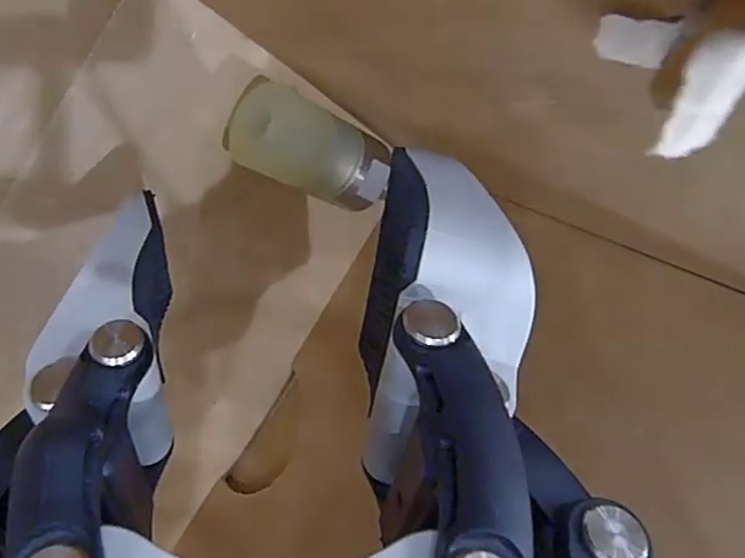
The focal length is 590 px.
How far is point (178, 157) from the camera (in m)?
0.175
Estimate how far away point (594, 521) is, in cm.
6.9
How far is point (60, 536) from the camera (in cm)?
6.3
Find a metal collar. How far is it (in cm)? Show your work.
Location: (299, 156)
Endpoints: (292, 187), (325, 108)
Size in the image = √((325 − 292)² + (187 − 108)²) = 86 px
Physical size ≈ 2.4 cm
Distance = focal length × physical size ÷ size in the image = 590 × 2.4 ÷ 86 = 16.5 cm
